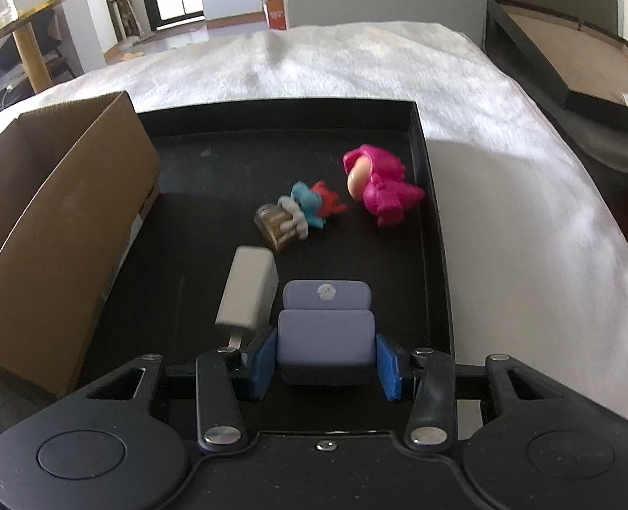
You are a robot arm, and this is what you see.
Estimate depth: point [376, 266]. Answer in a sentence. Relative to the camera, point [376, 266] sits at a depth of 20.8 cm.
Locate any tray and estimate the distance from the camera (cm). [430, 242], 19.9 cm
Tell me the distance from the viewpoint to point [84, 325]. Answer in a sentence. Point [84, 325] is at a depth of 17.3 cm.
